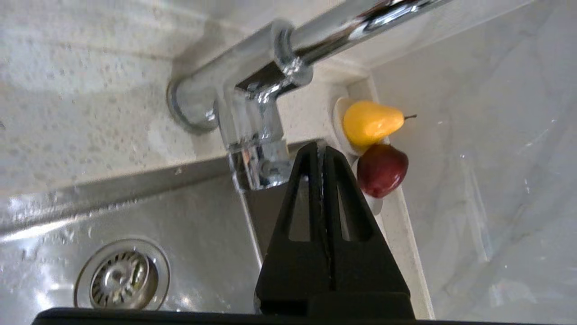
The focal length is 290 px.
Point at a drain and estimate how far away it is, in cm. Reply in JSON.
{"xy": [123, 280], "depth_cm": 38.7}
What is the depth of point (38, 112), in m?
0.167
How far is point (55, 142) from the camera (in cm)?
17.0
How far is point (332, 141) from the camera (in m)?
0.461
